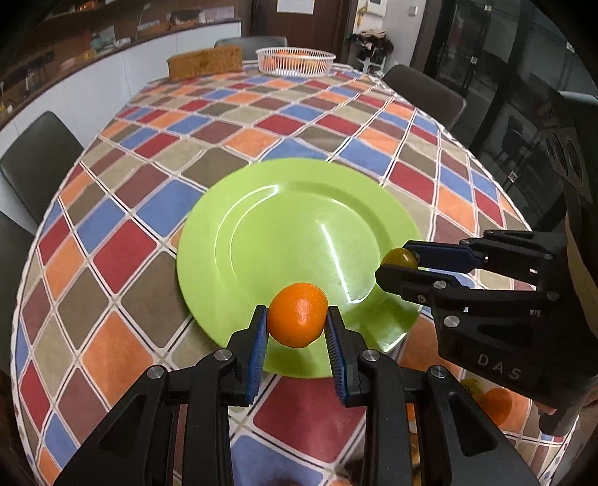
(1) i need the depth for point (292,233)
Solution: 20.8 centimetres
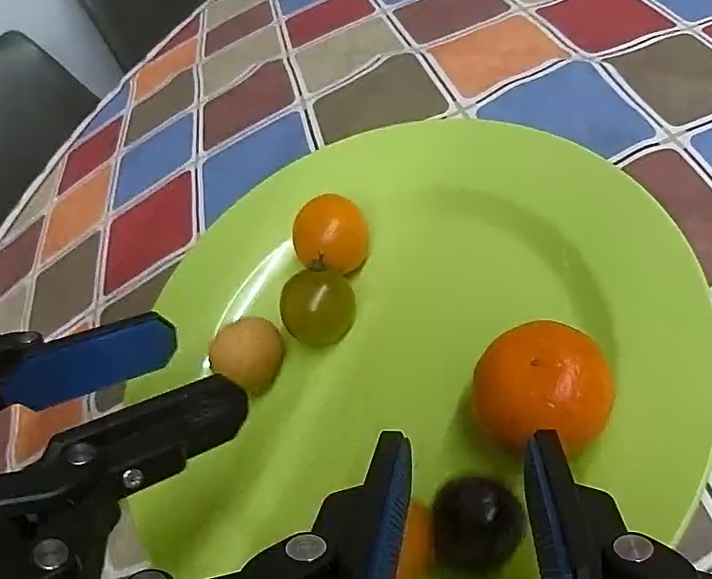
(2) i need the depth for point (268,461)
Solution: 18.5 centimetres
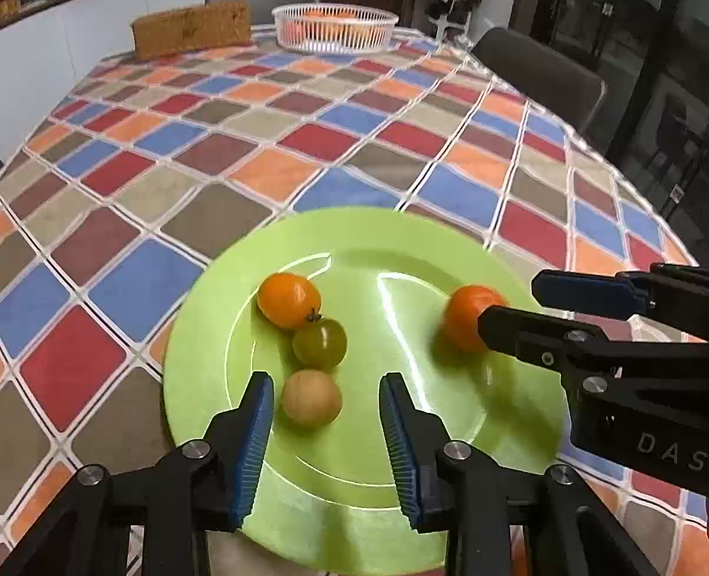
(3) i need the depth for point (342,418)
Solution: 17.3 centimetres
